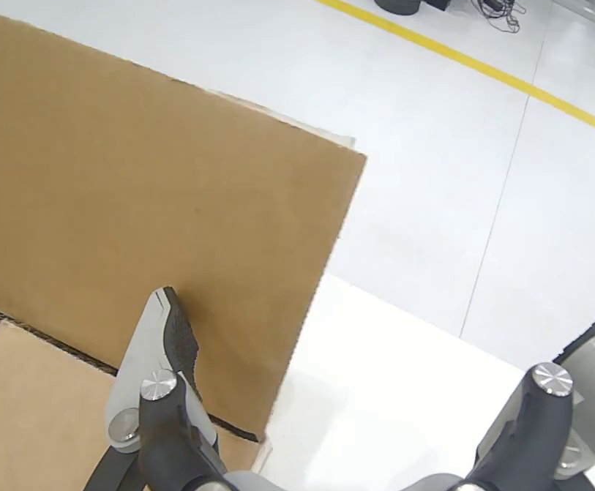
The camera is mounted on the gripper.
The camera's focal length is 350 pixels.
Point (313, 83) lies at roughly 1.480 metres from the camera.
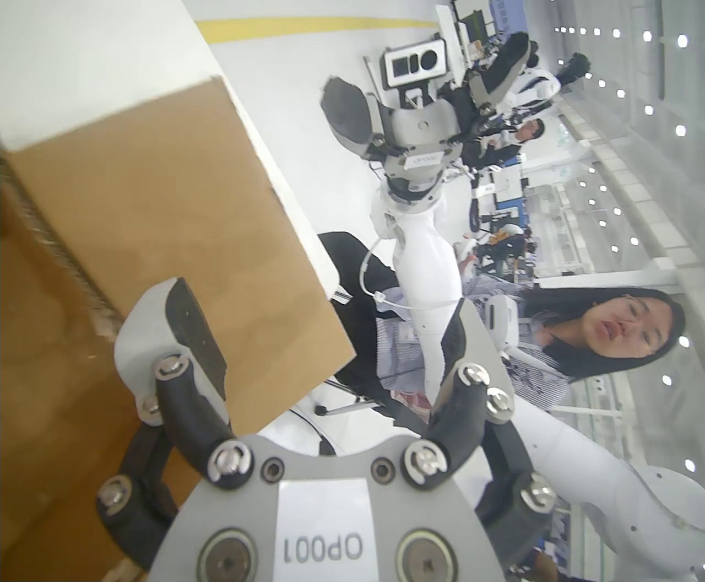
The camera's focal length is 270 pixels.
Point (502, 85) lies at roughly 0.180 metres from the camera.
